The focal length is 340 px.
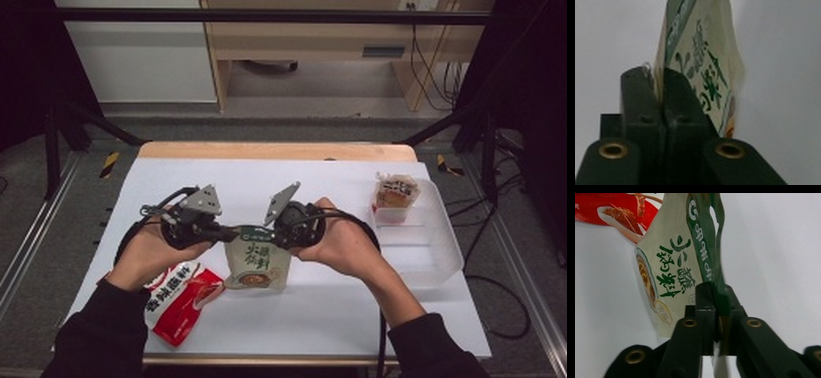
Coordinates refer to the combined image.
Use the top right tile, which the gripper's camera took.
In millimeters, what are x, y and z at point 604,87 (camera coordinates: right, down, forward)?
(-73, -3, 261)

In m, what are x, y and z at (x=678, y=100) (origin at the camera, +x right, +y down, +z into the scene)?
(-0.006, 0.002, 0.093)

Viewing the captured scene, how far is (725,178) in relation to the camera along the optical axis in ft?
0.226

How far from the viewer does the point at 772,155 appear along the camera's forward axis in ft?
0.860

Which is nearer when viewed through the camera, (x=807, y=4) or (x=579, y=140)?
(x=579, y=140)

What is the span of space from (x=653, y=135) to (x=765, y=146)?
19.2 cm

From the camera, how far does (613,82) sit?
264 millimetres

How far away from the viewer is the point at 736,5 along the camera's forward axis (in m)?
0.308

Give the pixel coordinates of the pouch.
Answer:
(706, 55)

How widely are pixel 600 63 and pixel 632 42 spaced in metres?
0.033

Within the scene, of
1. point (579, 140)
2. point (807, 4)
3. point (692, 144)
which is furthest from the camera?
point (807, 4)

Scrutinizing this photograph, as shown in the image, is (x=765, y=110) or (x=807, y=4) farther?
(x=807, y=4)

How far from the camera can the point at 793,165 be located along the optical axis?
26.2cm

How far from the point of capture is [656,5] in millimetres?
297

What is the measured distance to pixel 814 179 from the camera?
0.854 feet

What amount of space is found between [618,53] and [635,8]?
0.046 meters

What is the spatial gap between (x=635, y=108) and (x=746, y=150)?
2.9cm

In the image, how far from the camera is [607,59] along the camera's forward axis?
271mm
